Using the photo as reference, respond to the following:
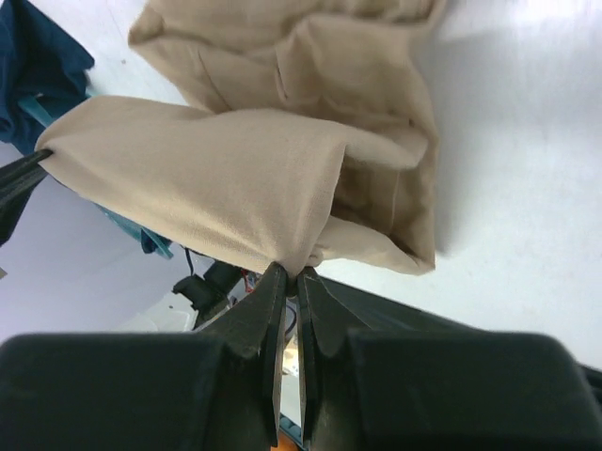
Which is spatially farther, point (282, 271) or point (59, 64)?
point (59, 64)

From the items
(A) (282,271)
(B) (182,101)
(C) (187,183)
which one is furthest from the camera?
(B) (182,101)

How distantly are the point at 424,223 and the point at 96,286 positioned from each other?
2.916 feet

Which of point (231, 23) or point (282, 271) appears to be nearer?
point (282, 271)

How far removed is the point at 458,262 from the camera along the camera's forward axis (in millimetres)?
306

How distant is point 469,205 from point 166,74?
27.3 cm

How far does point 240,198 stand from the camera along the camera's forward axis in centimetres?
16.5

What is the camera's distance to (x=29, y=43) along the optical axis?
48.1 centimetres

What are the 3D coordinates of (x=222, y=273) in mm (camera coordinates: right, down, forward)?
(-148, 96, 714)

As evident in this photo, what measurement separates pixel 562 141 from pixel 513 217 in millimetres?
65

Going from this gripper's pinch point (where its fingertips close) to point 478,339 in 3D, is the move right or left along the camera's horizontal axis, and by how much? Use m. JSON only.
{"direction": "right", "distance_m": 0.019}

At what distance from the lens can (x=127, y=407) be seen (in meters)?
0.03

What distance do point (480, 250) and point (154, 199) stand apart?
0.23 meters

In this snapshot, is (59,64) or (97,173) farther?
(59,64)

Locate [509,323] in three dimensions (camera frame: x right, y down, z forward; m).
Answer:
(0.186, 0.088, 0.324)

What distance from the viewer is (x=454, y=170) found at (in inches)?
9.32

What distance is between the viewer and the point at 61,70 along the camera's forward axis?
0.51 metres

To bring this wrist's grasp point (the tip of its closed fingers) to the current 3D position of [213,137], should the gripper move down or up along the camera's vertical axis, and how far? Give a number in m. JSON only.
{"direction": "up", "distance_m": 0.065}

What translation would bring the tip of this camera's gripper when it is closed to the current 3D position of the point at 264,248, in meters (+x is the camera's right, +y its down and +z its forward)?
(-0.011, -0.009, 0.000)

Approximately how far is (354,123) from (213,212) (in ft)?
0.41

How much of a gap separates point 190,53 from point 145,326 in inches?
17.16

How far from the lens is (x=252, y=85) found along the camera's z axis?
288 mm

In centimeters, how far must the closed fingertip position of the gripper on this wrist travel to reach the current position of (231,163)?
6.4

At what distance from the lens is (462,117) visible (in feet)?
0.68

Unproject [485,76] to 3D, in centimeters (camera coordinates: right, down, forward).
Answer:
(9.2, -7.3, 18.2)

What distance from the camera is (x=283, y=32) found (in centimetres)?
23.6

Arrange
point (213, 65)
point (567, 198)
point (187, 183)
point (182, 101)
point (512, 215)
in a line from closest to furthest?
1. point (187, 183)
2. point (567, 198)
3. point (512, 215)
4. point (213, 65)
5. point (182, 101)
